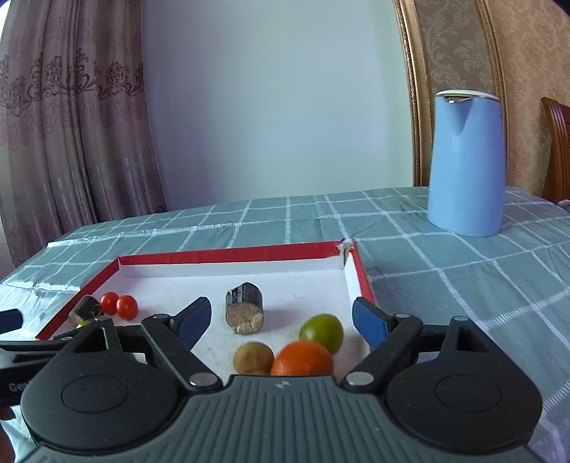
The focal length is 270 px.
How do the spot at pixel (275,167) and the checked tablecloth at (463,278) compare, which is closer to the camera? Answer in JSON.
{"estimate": "checked tablecloth at (463,278)"}
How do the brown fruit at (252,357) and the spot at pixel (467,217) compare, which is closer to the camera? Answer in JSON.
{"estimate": "brown fruit at (252,357)"}
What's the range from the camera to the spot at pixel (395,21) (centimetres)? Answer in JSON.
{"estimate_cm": 69.9}
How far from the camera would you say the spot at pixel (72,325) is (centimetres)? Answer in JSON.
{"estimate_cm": 22.2}
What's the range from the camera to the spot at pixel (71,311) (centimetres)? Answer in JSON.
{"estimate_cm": 21.8}
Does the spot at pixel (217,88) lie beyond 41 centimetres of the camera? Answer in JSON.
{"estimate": true}
